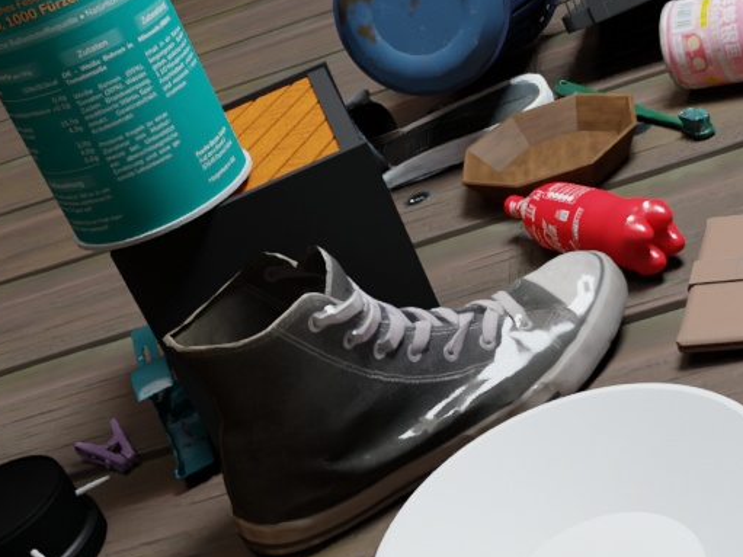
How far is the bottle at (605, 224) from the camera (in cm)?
79.1
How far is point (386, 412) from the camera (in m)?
0.622
